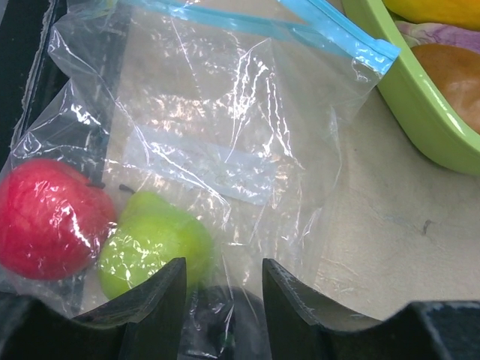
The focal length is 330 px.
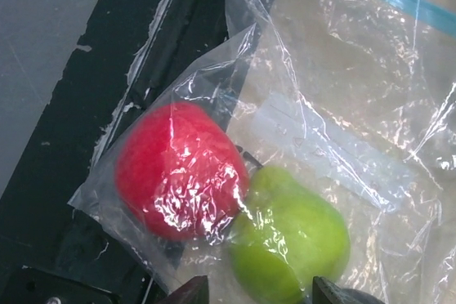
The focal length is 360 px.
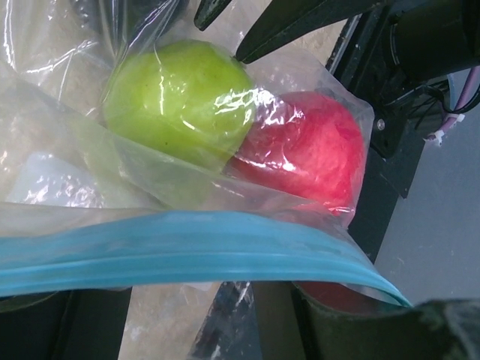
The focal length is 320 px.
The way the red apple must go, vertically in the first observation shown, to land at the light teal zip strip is up.
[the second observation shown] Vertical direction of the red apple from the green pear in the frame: up
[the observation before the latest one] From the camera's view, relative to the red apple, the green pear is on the right.
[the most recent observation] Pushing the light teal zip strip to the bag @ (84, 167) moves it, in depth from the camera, farther
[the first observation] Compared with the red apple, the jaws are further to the right in the image.
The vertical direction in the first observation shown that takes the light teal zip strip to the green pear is down.
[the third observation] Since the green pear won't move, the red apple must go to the left in the image to meet it.
